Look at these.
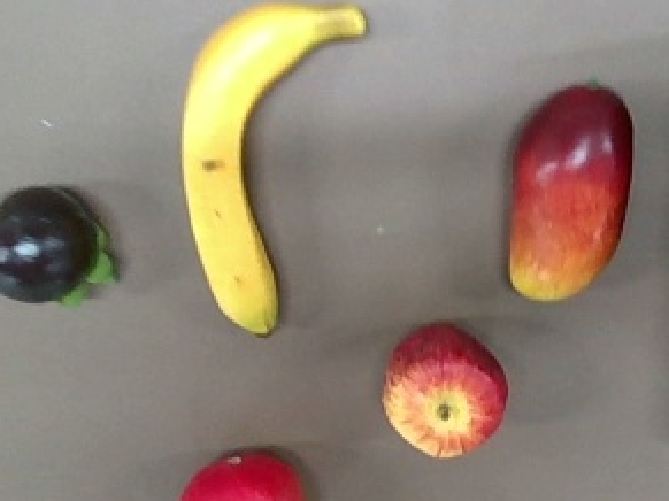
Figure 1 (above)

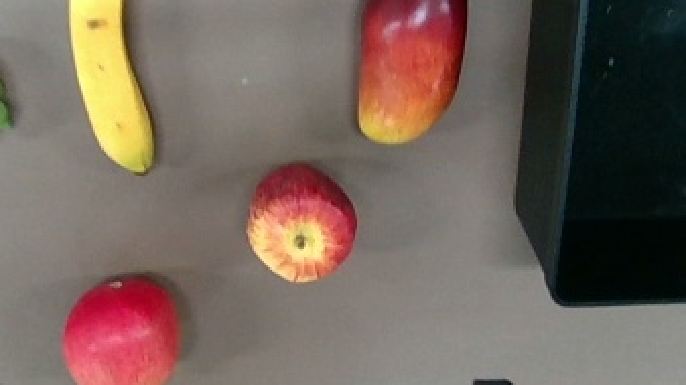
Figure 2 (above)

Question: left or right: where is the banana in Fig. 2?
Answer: left

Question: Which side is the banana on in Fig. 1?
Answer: left

